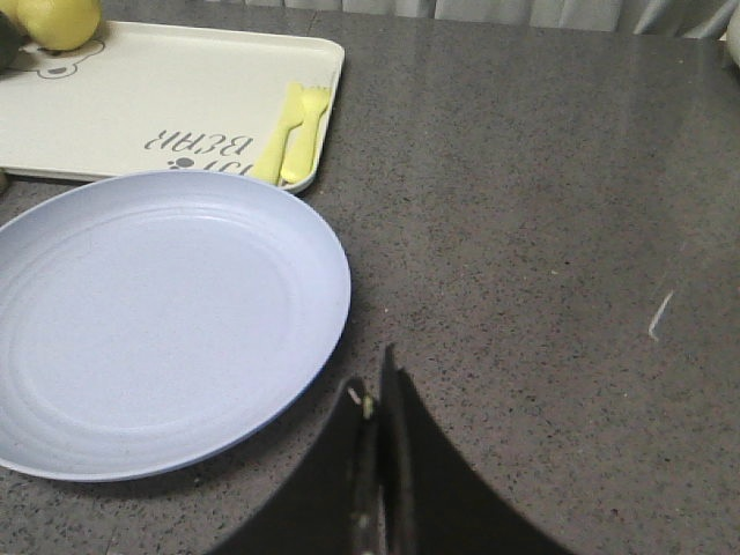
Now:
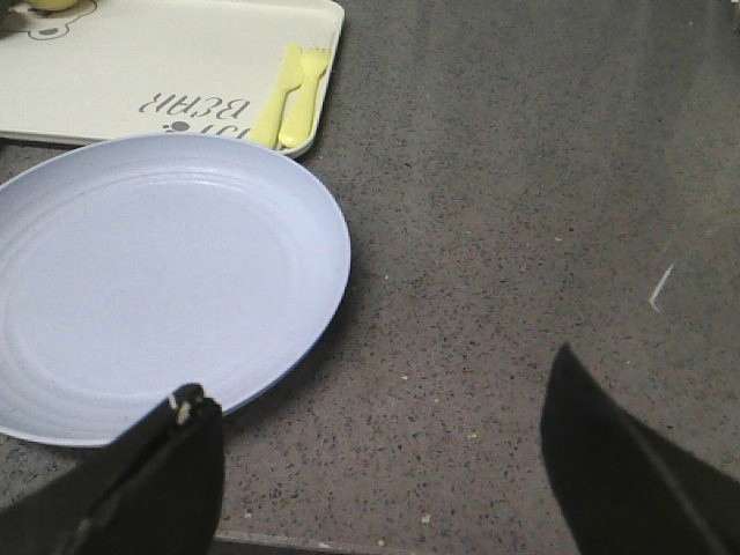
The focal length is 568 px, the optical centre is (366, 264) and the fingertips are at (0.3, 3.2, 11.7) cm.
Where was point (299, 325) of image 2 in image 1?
[300, 358]
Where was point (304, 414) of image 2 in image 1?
[304, 448]
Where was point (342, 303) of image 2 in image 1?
[343, 336]
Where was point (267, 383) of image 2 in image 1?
[267, 417]
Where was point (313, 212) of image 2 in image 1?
[314, 246]
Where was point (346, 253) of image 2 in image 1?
[346, 287]
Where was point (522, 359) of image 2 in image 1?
[520, 391]
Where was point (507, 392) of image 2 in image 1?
[505, 425]
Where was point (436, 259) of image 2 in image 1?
[435, 292]
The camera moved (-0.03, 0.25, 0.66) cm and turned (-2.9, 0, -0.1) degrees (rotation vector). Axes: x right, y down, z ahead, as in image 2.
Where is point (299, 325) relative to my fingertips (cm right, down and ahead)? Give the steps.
In image 1: (300, 358)
Lens distortion: small
With the camera's turn undone = (300, 358) rotated by (2.9, 0, 0.1) degrees = (300, 329)
Parallax in y = 329 − 325 = 4 px, too small to triangulate
Depth by eye ≈ 31.1 cm
Right of the camera = (x − centre x) × depth / focal length = (299 − 366) × 31.1 / 568 = -3.7 cm
Down from the camera = (y − centre y) × depth / focal length = (325 − 264) × 31.1 / 568 = 3.3 cm
From the fingertips = (right, down, depth) − fingertips = (-3.7, 3.3, 31.1) − (0.3, 3.2, 11.7) = (-4.0, 0.1, 19.4) cm
Between the fingers? no
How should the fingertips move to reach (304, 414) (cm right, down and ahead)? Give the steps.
In image 1: (304, 448)
Lens distortion: small
With the camera's turn undone = (304, 448) rotated by (2.9, 0, 0.1) degrees = (305, 417)
Parallax in y = 417 − 414 = 3 px, too small to triangulate
Depth by eye ≈ 28.9 cm
Right of the camera = (x − centre x) × depth / focal length = (304 − 366) × 28.9 / 568 = -3.2 cm
Down from the camera = (y − centre y) × depth / focal length = (414 − 264) × 28.9 / 568 = 7.6 cm
From the fingertips = (right, down, depth) − fingertips = (-3.2, 7.6, 28.9) − (0.3, 3.2, 11.7) = (-3.5, 4.4, 17.2) cm
Between the fingers? no
